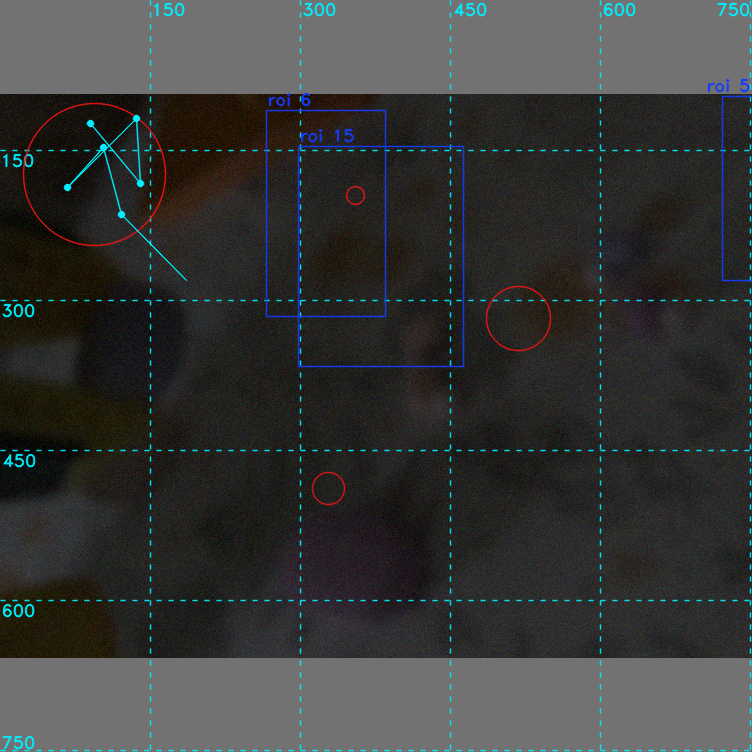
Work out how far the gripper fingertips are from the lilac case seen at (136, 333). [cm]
~19.1 cm
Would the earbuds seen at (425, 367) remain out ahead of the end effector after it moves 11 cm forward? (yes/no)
yes
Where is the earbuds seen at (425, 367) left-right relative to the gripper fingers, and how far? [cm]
1.8 cm to the left
